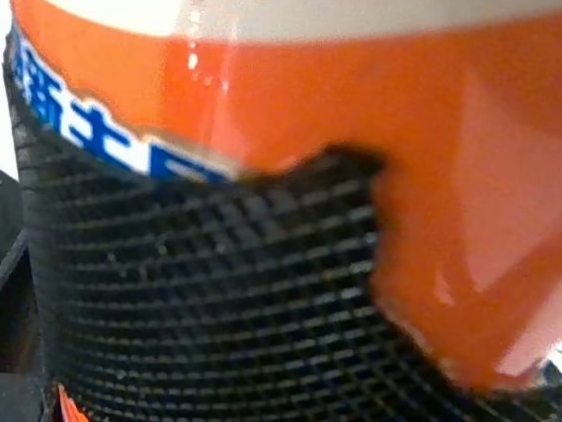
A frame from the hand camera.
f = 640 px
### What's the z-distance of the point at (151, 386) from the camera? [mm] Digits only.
65

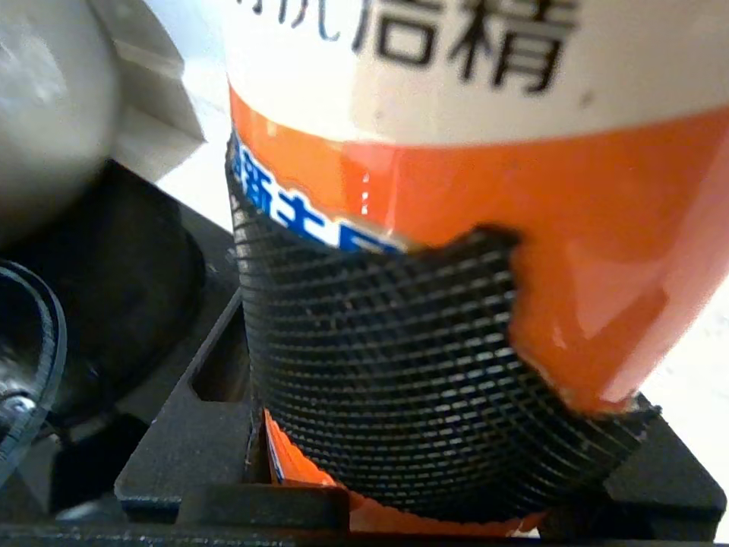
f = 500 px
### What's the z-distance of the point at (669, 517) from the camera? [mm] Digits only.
74

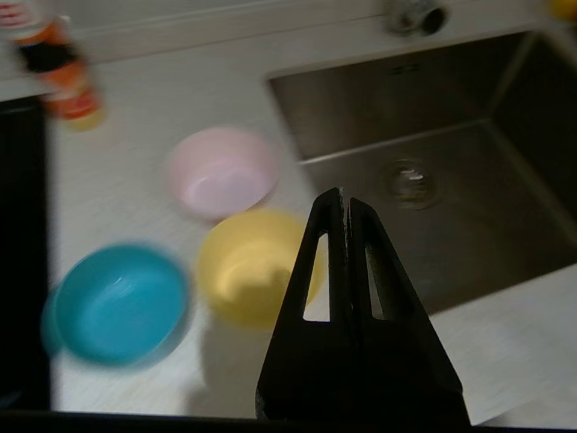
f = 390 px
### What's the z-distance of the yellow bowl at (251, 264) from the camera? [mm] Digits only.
411

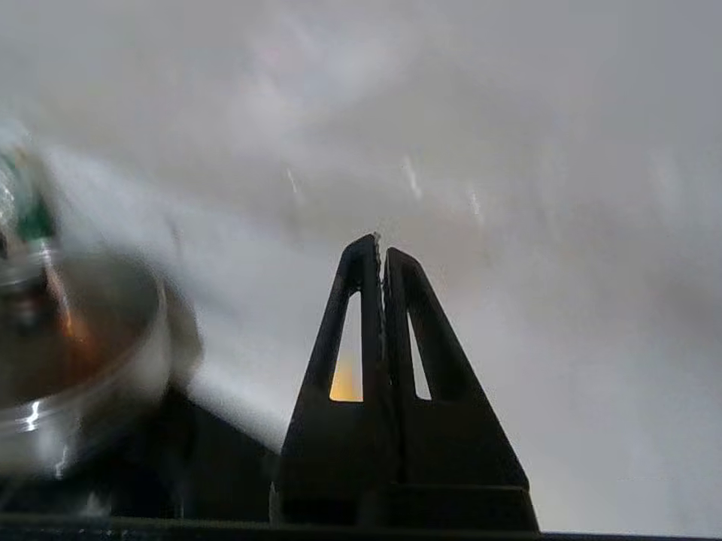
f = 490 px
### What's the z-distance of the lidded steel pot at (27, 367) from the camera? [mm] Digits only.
445

